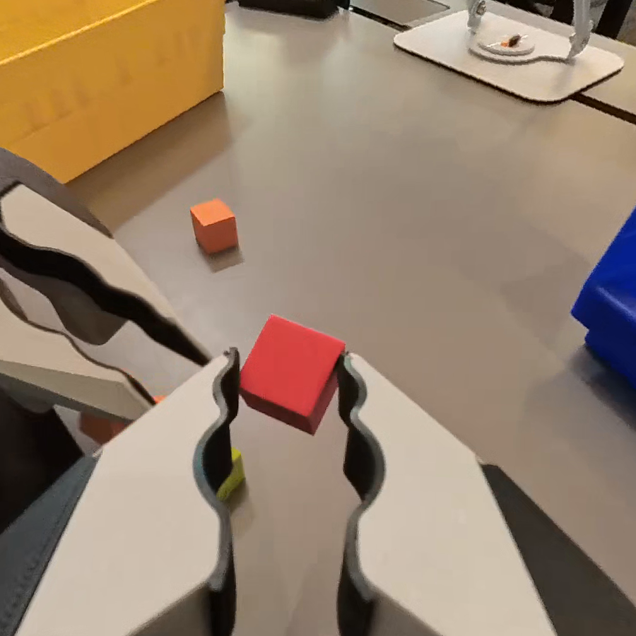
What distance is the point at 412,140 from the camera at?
0.521 metres
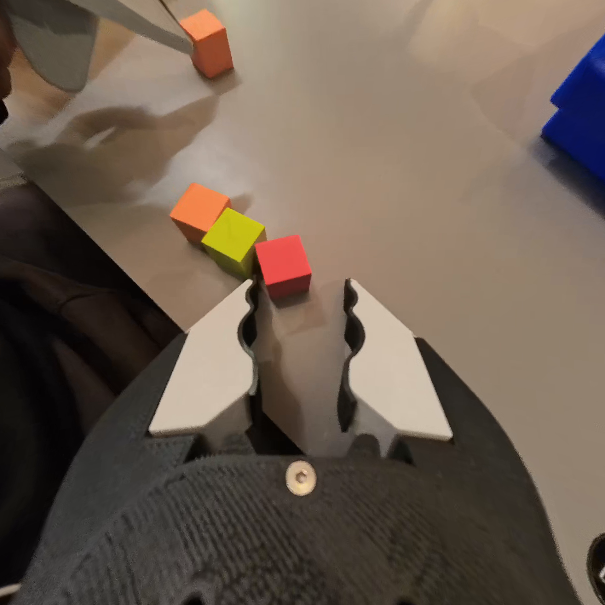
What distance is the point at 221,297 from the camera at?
0.155 metres
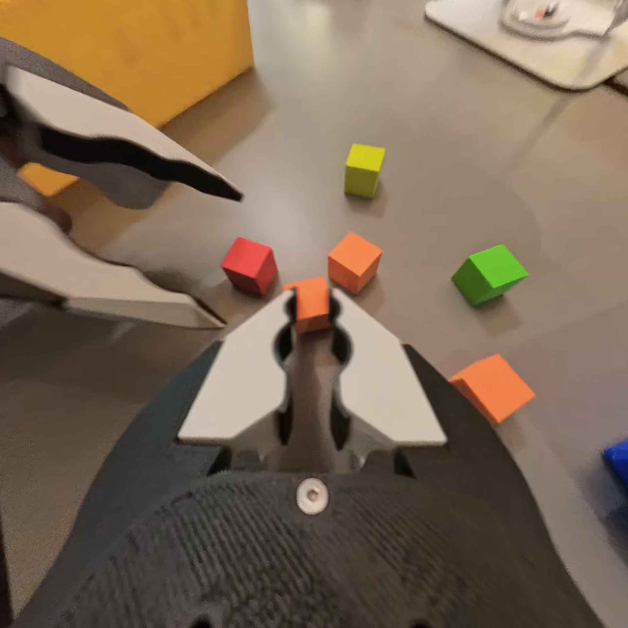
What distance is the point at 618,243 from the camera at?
0.193 metres
